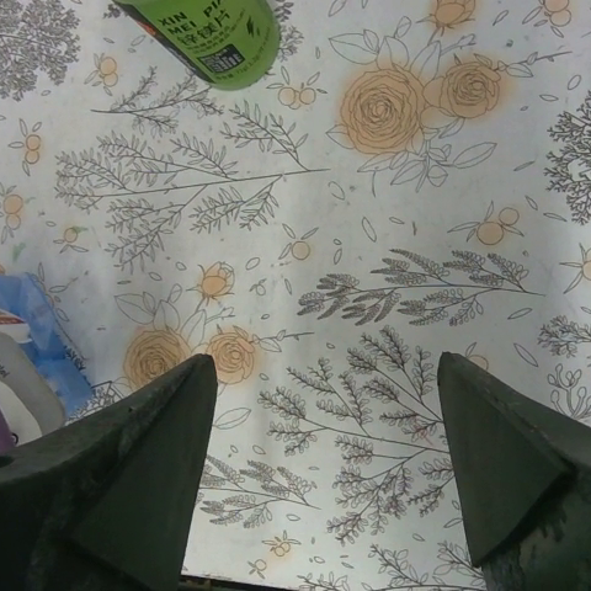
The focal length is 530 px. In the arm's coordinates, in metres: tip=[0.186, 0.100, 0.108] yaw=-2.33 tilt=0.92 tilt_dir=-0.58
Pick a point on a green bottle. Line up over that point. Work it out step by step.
Green bottle: at (221, 33)
Spot straight below the gripper: (381, 343)
Offset right in the picture ≈ -0.059 m
Offset up in the picture ≈ 0.133 m
Picture right, in the arm's axes = (cos(yaw), sin(yaw)) = (cos(-2.33), sin(-2.33)) = (-0.688, -0.725)
Picture up, in the arm's axes = (-sin(yaw), cos(yaw)) = (0.725, -0.688)
Move = offset right × picture right + offset up × picture up = -0.059 × (-0.688, -0.725) + 0.133 × (0.725, -0.688) = (0.137, -0.049) m
Goal = tip + move = (0.186, 0.100) + (0.137, -0.049) = (0.323, 0.051) m
Distance to move = √(0.137² + (-0.049)²) = 0.145 m
Already lined up (within 0.02 m)? 0.145 ≥ 0.02, so no
